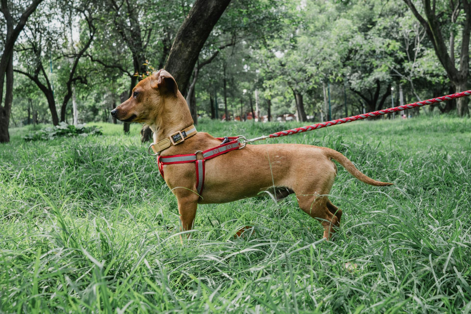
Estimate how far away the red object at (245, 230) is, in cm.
291.8
